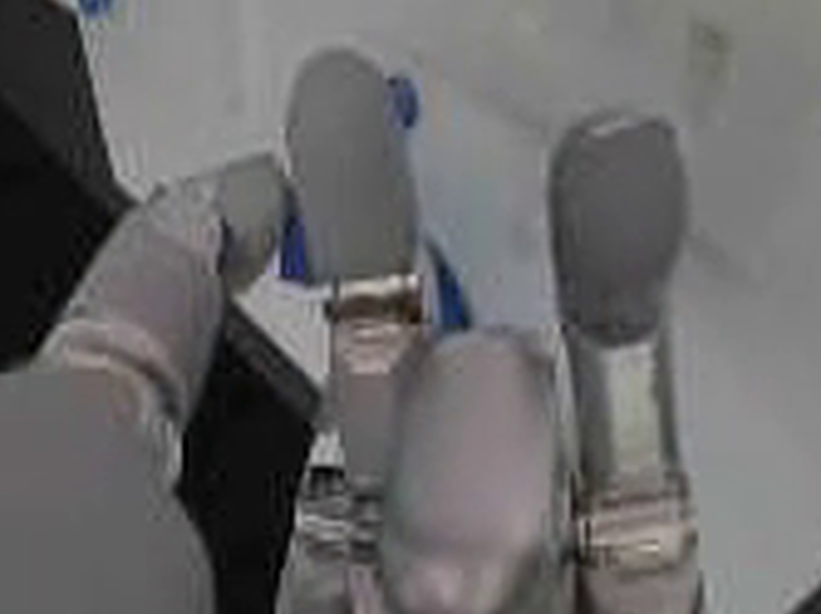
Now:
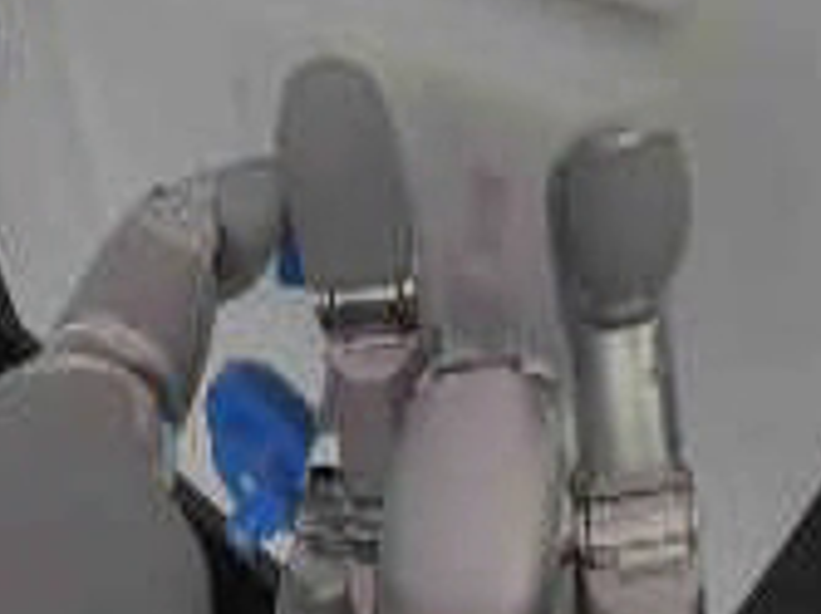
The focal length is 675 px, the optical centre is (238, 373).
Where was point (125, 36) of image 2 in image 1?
out of view
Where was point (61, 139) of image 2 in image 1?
out of view
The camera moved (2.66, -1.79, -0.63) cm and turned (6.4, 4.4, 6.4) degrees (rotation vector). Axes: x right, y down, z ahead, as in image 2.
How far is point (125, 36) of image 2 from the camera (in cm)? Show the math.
In image 1: out of view, so can't triangulate
Depth by eye ≈ 18.7 cm
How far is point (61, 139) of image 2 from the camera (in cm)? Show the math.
In image 1: out of view, so can't triangulate
Depth by eye ≈ 23.1 cm
